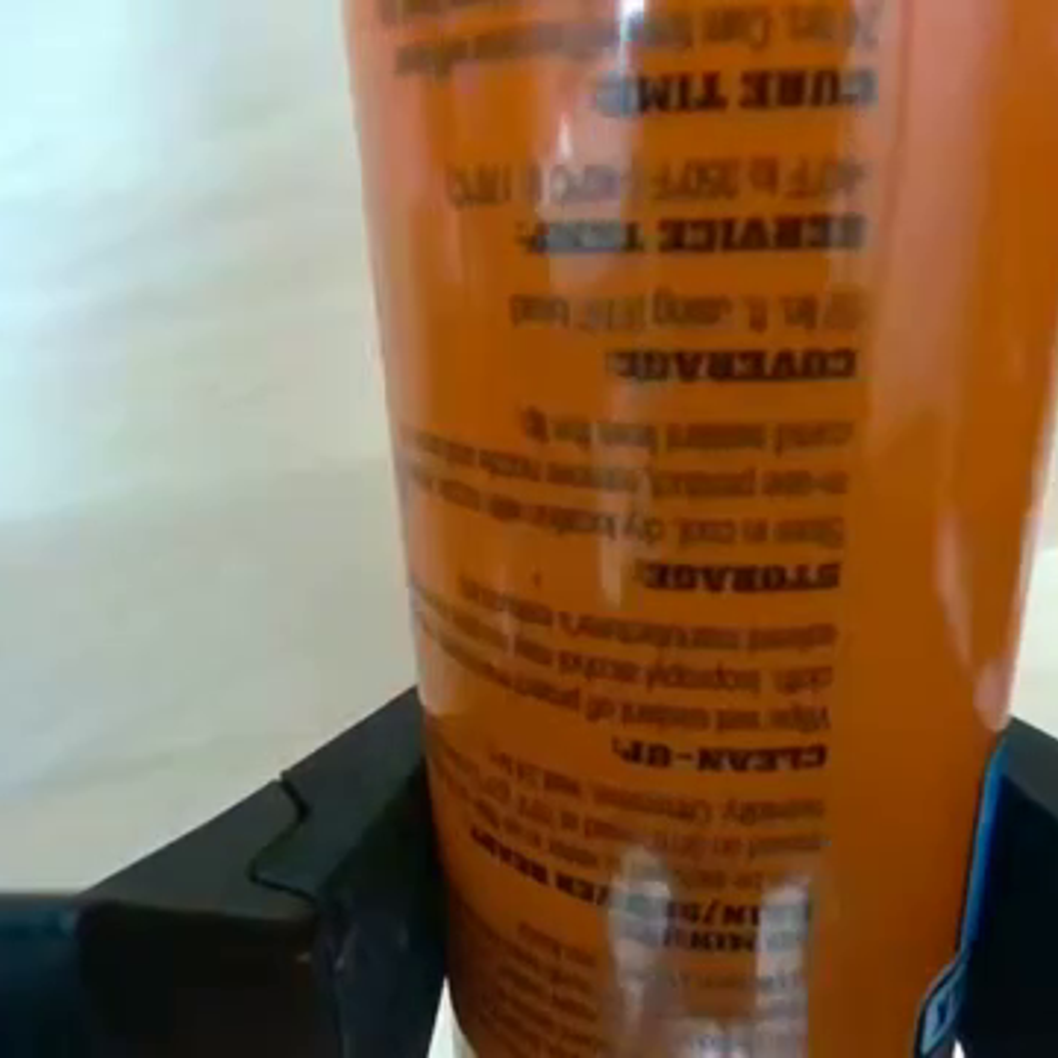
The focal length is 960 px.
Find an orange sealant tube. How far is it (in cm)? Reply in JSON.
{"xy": [730, 204], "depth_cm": 5.1}
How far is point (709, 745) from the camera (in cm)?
6.1
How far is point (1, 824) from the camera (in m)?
0.170
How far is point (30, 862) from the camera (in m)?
0.173
